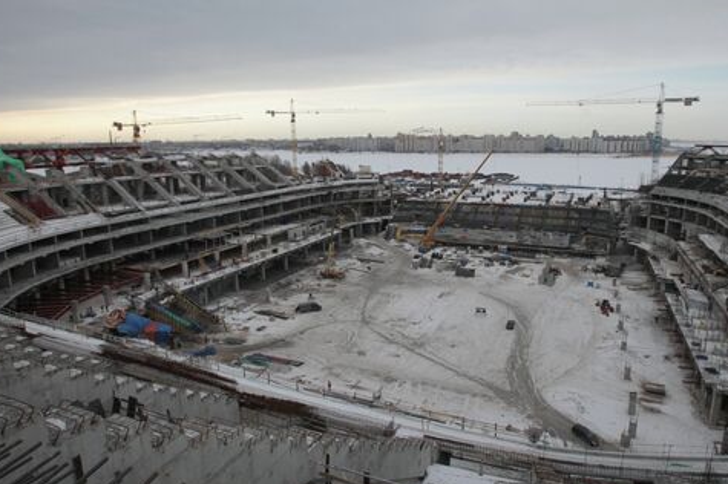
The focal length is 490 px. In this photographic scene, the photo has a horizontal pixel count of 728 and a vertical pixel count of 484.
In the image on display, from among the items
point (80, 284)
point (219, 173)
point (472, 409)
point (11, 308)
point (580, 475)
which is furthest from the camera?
point (219, 173)

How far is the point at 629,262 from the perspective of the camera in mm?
45413

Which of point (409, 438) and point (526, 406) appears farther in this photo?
point (526, 406)

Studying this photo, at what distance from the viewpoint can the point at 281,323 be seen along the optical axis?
31.9 metres

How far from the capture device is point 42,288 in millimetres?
34404

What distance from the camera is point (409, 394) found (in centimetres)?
2316

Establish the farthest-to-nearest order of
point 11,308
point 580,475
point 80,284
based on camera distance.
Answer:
point 80,284, point 11,308, point 580,475

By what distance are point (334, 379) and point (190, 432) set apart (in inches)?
590

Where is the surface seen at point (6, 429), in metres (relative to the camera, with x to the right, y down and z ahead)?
(-5.21, 2.74, 7.80)

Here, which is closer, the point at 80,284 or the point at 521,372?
the point at 521,372

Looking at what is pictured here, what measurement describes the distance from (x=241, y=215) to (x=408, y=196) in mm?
26529

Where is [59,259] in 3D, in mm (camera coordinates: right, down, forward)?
(-20373, 1120, 34891)

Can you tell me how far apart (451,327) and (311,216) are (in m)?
32.2

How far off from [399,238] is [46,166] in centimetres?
3946

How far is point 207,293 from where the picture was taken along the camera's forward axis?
36.9 meters

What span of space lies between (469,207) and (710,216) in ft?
87.1

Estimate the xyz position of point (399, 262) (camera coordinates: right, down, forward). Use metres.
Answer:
(3.50, 1.96, 47.31)

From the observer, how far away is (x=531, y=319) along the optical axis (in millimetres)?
32071

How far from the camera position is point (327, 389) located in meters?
22.7

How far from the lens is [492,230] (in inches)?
2181

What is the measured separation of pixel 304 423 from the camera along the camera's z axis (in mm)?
14619

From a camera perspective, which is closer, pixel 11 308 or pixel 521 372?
pixel 521 372

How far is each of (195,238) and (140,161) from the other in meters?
12.5
